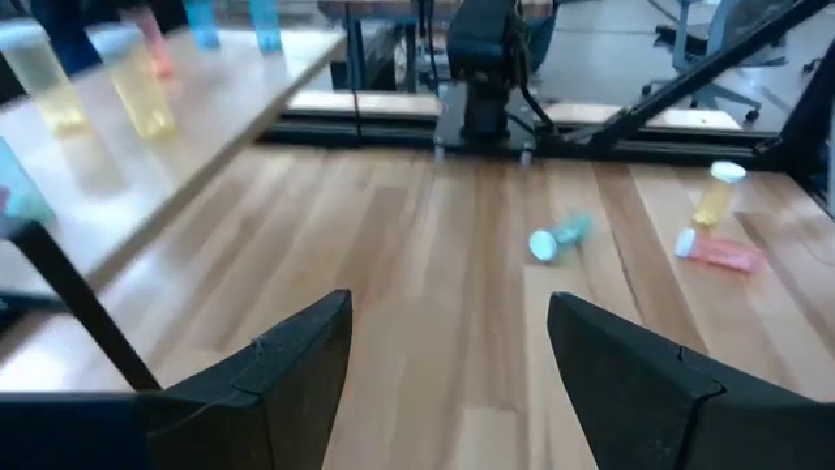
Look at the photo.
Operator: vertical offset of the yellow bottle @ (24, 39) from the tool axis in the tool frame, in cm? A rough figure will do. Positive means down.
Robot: -8
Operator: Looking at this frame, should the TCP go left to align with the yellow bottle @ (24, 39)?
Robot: yes
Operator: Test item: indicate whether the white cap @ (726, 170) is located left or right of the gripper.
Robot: right
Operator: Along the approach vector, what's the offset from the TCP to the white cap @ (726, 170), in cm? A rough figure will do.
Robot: 29
